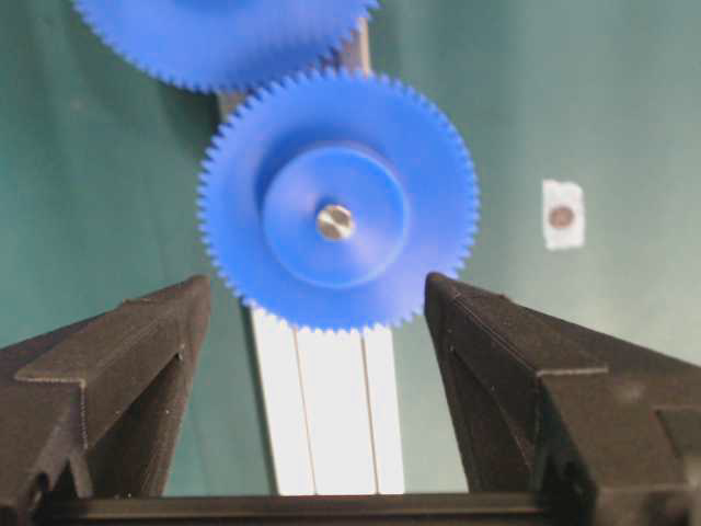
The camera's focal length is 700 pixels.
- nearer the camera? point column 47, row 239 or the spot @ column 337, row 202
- the spot @ column 337, row 202
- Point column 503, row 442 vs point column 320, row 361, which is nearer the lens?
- point column 503, row 442
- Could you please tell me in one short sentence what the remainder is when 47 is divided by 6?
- The remainder is 5.
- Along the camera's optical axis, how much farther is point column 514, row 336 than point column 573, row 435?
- about 2.7 centimetres
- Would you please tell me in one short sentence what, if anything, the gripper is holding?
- The gripper isn't holding anything, as its jaws are open.
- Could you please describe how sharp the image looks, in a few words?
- Slightly soft and blurry
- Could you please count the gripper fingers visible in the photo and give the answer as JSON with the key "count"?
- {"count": 2}
